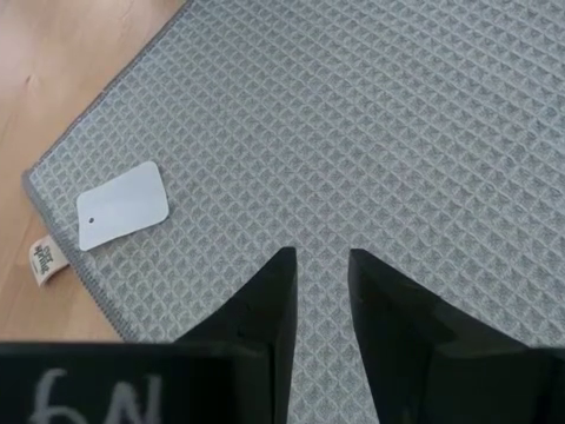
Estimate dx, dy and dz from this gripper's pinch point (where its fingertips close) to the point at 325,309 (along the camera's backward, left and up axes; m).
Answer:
(-0.045, -0.007, -0.020)

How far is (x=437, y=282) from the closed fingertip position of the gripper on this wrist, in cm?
6.2

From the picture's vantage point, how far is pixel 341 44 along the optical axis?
0.189 m

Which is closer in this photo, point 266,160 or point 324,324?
point 324,324

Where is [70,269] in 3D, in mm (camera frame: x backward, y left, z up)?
(-188, 105, -28)

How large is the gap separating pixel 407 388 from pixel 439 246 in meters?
0.091

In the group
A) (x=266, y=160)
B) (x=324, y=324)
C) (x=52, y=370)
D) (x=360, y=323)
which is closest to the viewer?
(x=52, y=370)

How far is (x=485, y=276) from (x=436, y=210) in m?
0.031

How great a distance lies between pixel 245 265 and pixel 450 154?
9.9 centimetres

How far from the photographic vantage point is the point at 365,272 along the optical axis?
91 mm

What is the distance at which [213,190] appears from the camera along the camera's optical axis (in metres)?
0.182

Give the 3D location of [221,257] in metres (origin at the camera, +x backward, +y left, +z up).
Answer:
(-0.171, 0.027, -0.020)

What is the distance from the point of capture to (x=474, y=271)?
14.5 centimetres

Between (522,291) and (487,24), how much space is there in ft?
0.394

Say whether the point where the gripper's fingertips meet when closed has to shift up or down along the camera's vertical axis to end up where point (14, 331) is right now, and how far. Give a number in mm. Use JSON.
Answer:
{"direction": "down", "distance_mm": 40}

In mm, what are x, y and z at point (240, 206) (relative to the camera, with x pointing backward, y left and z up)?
(-176, 19, 2)

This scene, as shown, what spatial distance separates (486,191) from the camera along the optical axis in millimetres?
152

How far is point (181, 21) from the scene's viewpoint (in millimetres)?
219

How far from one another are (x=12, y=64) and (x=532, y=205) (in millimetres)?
303

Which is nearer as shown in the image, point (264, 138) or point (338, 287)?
point (338, 287)

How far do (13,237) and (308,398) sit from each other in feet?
0.570

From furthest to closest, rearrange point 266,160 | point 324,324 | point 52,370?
point 266,160, point 324,324, point 52,370

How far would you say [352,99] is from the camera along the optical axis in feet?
0.587

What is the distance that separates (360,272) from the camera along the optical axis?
0.311 feet

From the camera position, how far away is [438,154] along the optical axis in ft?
0.529

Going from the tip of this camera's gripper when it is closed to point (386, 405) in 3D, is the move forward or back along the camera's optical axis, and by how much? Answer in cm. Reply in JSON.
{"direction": "back", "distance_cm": 2.8}

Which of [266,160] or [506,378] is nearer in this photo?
[506,378]
